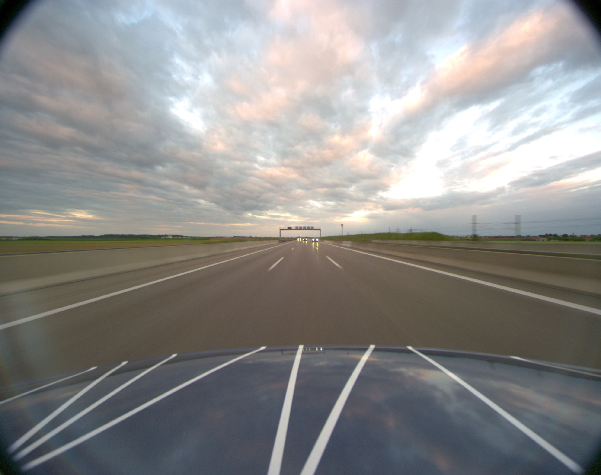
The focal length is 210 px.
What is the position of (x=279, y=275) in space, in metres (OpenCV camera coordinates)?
(-0.98, 1.57, 9.42)

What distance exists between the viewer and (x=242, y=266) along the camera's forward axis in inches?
495

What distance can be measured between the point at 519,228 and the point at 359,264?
3113 inches

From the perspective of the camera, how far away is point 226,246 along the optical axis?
81.2 ft

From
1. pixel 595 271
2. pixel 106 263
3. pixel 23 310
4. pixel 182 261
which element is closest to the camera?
pixel 595 271

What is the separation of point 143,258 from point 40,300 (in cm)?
594

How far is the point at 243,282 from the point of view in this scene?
8.18 meters

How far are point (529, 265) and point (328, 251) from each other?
54.7 ft

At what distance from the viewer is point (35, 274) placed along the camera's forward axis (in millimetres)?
7230

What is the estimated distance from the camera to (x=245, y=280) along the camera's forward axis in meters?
8.37

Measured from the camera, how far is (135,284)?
830cm

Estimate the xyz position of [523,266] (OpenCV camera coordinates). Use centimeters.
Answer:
(677, 81, 645)

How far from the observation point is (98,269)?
9.45 meters

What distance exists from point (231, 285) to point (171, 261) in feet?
30.2

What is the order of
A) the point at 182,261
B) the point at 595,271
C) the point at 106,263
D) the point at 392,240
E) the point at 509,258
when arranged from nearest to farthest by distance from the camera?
the point at 595,271 → the point at 509,258 → the point at 106,263 → the point at 182,261 → the point at 392,240

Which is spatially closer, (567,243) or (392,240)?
(567,243)

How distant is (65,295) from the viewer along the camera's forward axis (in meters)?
6.77

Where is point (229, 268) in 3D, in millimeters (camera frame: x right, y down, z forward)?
(-4174, 1648, 12140)

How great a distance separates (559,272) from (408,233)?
6440cm

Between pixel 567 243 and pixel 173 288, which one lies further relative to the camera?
pixel 567 243

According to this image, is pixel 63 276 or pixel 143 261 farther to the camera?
pixel 143 261

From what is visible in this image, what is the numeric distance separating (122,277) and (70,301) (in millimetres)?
4381

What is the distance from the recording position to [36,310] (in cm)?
533
